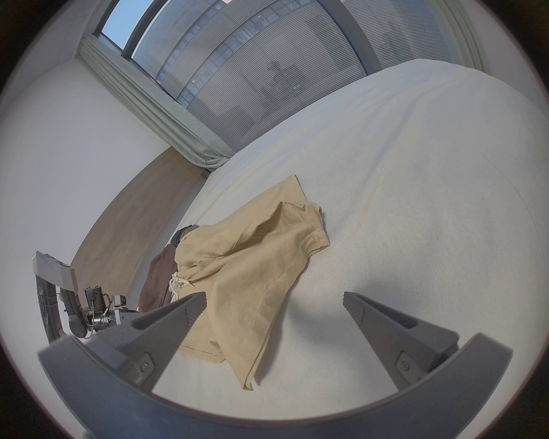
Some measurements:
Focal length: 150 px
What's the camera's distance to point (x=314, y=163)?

Depth: 31.6 cm.

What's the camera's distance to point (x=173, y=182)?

Depth: 103.9 cm.

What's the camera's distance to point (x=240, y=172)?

Depth: 65.4 cm.

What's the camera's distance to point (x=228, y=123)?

Depth: 111.9 cm.

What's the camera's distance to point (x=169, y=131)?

Depth: 96.8 cm.

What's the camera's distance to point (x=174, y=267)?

Depth: 43.8 cm.

